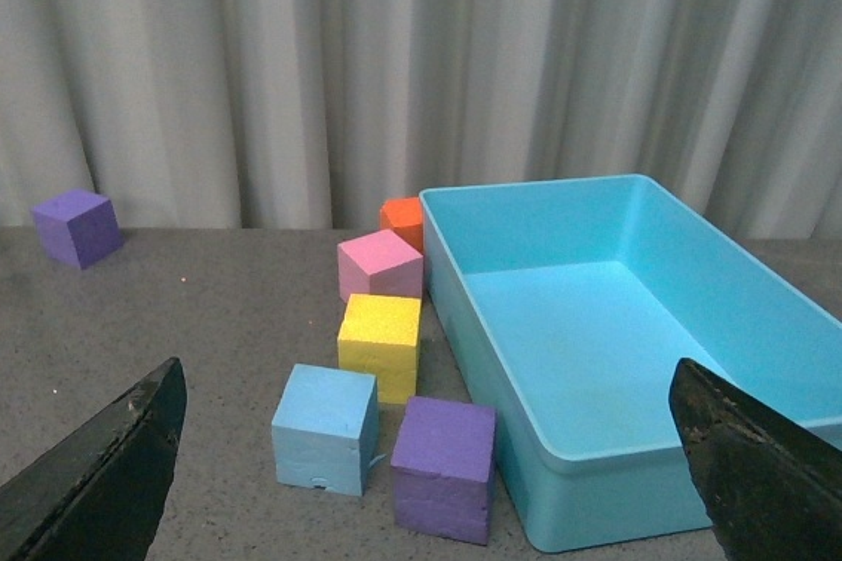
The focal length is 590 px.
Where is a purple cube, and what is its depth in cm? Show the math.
Position in the image: (444, 471)
Edges: (435, 534), (451, 401)
Span in pixels = √((451 − 435)² + (534 − 401)²) = 134 px
True span ≈ 8.2 cm
Distance = focal length × true span / span in pixels = 590 × 8.2 / 134 = 36.1 cm
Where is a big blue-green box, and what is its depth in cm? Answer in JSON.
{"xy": [576, 287], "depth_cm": 60.4}
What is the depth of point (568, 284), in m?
0.610
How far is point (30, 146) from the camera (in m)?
0.660
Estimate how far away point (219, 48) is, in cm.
63.5
